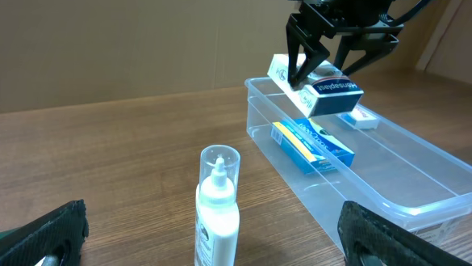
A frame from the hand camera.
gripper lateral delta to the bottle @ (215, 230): Right 0.1 centimetres
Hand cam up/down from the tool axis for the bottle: Down
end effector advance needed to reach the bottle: 6.0 centimetres
